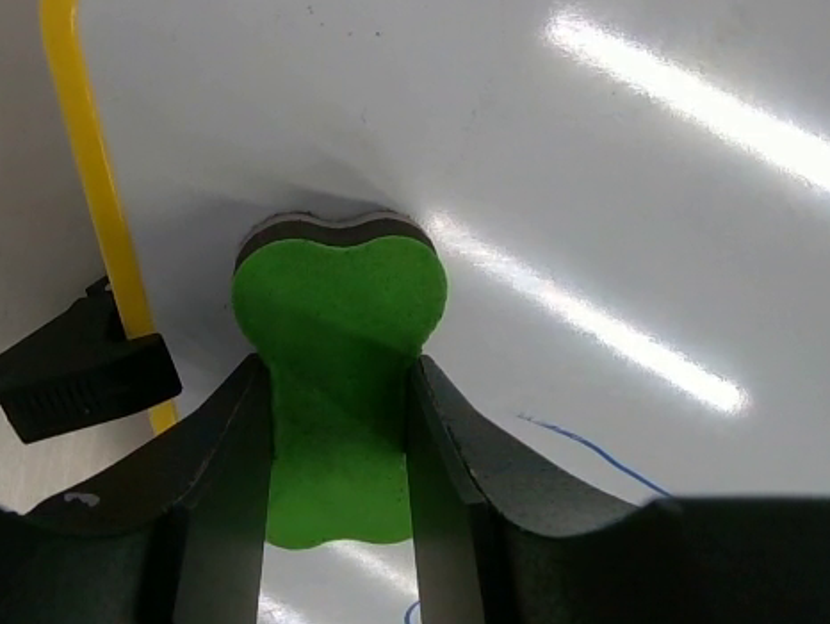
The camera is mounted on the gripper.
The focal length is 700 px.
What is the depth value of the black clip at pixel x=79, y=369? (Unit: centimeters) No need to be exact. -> Looking through the camera, the black clip at pixel x=79, y=369 is about 13 centimeters away.
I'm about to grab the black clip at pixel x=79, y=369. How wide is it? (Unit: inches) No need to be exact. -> The width of the black clip at pixel x=79, y=369 is 1 inch.
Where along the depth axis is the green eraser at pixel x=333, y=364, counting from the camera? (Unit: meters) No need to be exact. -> Along the camera's viewing axis, the green eraser at pixel x=333, y=364 is 0.13 meters out.
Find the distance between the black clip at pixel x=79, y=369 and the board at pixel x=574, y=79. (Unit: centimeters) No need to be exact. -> From the black clip at pixel x=79, y=369 to the board at pixel x=574, y=79 it is 11 centimeters.
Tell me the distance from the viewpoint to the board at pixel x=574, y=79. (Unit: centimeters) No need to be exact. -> The estimated depth of the board at pixel x=574, y=79 from the camera is 13 centimeters.
